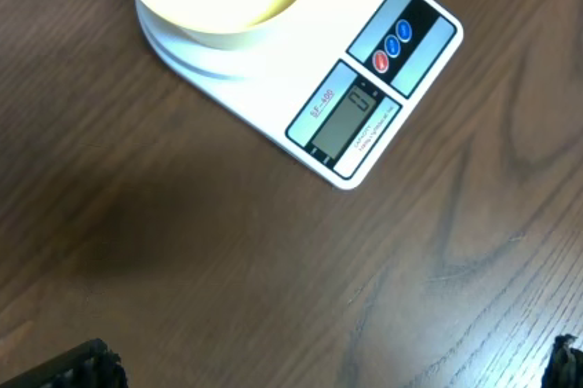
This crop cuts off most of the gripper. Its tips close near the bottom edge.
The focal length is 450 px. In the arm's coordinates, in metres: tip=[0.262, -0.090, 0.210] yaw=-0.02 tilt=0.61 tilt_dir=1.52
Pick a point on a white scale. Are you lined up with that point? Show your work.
White scale: at (324, 84)
Spot straight below the gripper: (328, 311)
Offset right in the picture ≈ -0.004 m
Offset up in the picture ≈ 0.155 m
Picture right, in the arm's axes = (cos(yaw), sin(yaw)) = (cos(-0.02), sin(-0.02)) = (1.000, -0.020)
Picture up, in the arm's axes = (-sin(yaw), cos(yaw)) = (0.020, 1.000)
Move = offset right * picture right + offset up * picture up = -0.004 * (1.000, -0.020) + 0.155 * (0.020, 1.000) = (-0.001, 0.155) m
New position = tip + move = (0.262, -0.090) + (-0.001, 0.155) = (0.261, 0.065) m
Length of the move = sqrt((-0.001)^2 + 0.155^2) = 0.155 m
Lined up (within 0.02 m)? 0.155 >= 0.02, so no
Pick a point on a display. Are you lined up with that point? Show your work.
Display: at (354, 109)
Spot straight below the gripper: (328, 311)
Offset right in the picture ≈ 0.017 m
Offset up in the picture ≈ 0.138 m
Picture right, in the arm's axes = (cos(yaw), sin(yaw)) = (cos(-0.02), sin(-0.02)) = (1.000, -0.020)
Picture up, in the arm's axes = (-sin(yaw), cos(yaw)) = (0.020, 1.000)
Move = offset right * picture right + offset up * picture up = 0.017 * (1.000, -0.020) + 0.138 * (0.020, 1.000) = (0.020, 0.138) m
New position = tip + move = (0.262, -0.090) + (0.020, 0.138) = (0.282, 0.048) m
Length of the move = sqrt(0.020^2 + 0.138^2) = 0.139 m
Lined up (within 0.02 m)? 0.139 >= 0.02, so no
